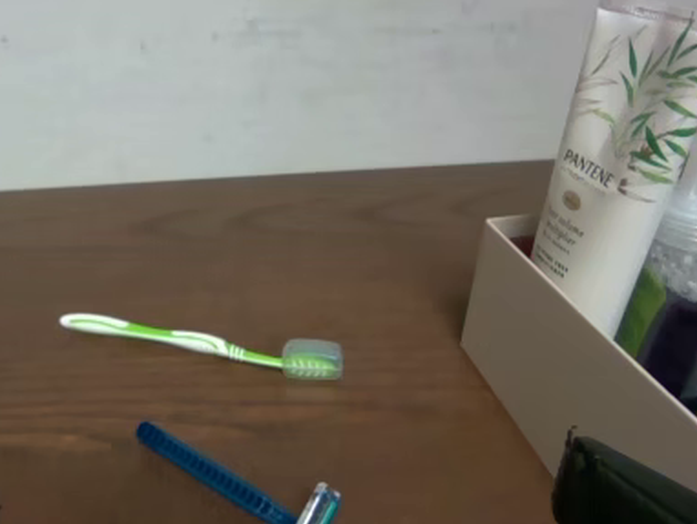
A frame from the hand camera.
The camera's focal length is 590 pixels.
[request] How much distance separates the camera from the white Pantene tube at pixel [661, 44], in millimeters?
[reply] Approx. 235 millimeters.
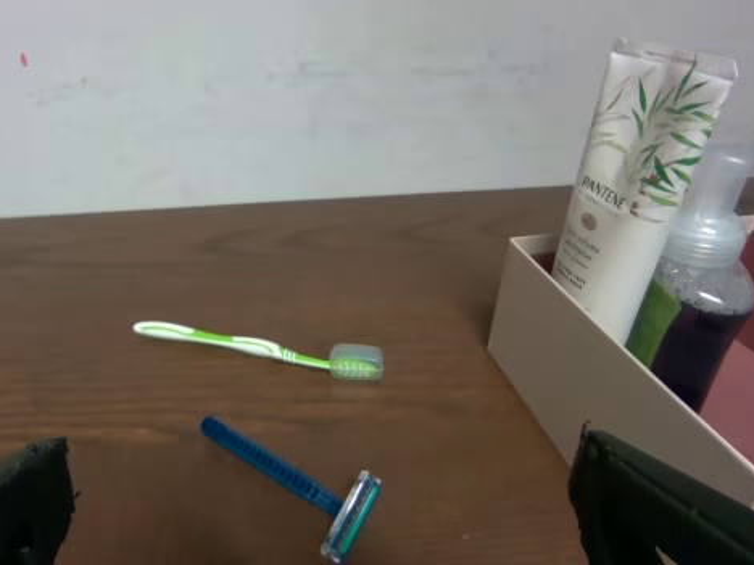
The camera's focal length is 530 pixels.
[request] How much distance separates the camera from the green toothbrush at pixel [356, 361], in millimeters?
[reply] Approx. 355 millimeters.
